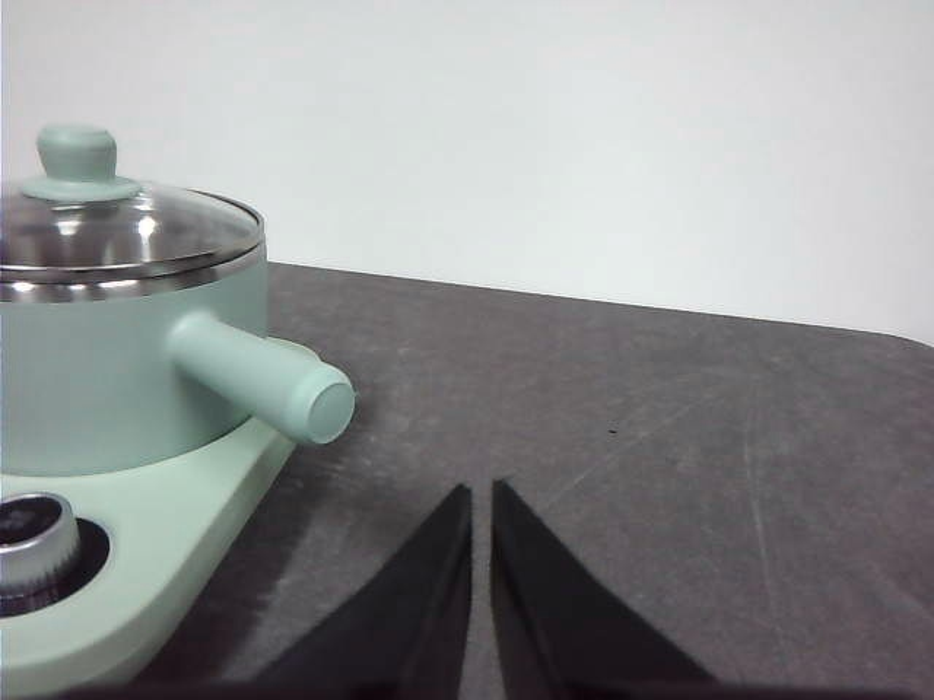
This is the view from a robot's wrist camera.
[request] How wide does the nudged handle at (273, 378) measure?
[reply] about 29 mm
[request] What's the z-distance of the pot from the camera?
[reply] about 272 mm
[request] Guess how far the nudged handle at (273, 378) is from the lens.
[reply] about 248 mm
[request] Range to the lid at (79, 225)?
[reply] about 278 mm
